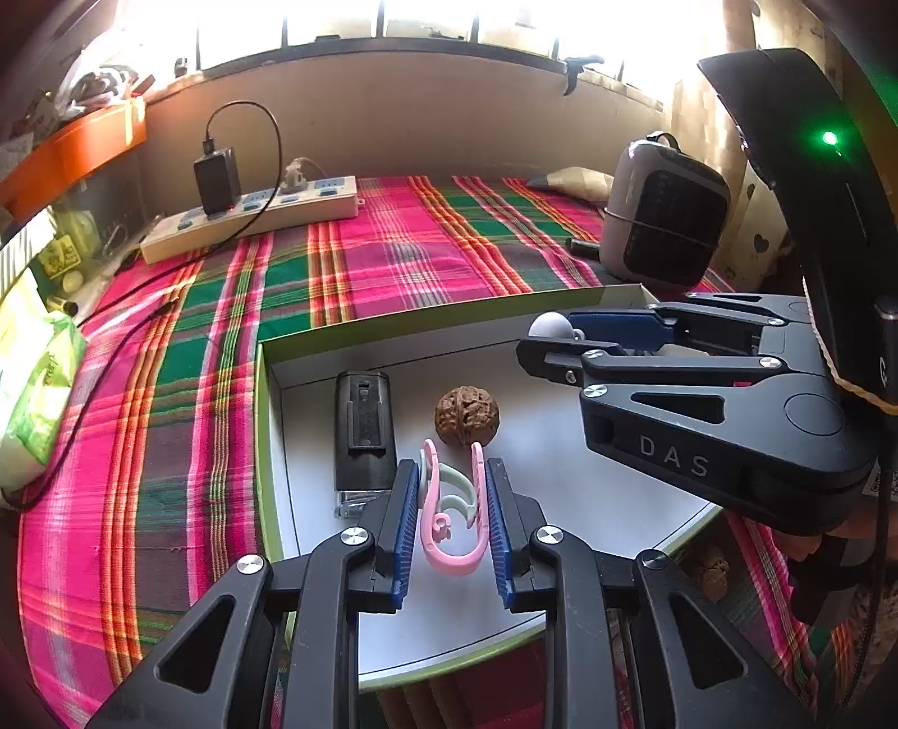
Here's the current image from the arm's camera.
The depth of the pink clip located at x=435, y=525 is 0.104 m.
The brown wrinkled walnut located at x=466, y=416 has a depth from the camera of 0.141 m.
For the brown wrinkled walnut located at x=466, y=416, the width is 0.027 m.
